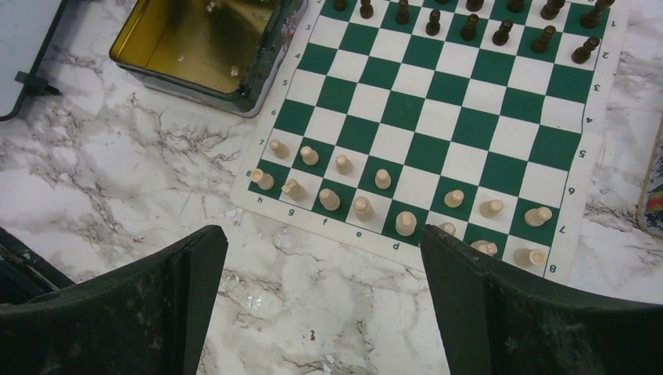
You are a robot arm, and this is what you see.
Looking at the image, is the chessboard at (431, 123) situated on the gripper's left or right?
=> right
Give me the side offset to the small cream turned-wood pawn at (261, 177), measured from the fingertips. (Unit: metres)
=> 0.065m to the left
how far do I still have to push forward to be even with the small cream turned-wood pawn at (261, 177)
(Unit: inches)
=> approximately 5.6in
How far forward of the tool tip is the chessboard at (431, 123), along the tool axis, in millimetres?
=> approximately 194mm
